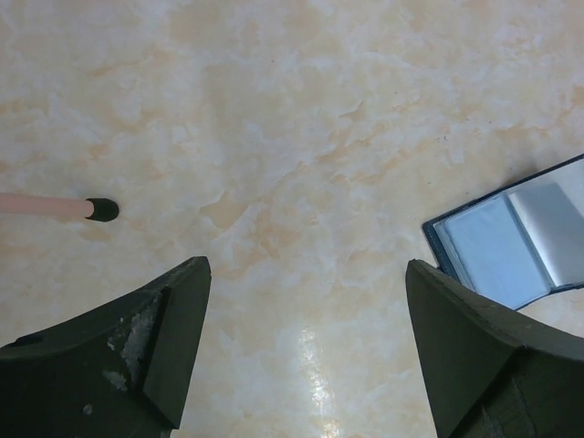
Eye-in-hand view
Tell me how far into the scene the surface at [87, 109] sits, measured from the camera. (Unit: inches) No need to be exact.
about 14 in
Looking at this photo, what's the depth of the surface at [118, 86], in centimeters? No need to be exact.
about 36 cm
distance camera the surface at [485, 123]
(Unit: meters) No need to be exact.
about 0.36 m
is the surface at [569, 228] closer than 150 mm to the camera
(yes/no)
no
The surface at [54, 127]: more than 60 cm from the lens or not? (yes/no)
no
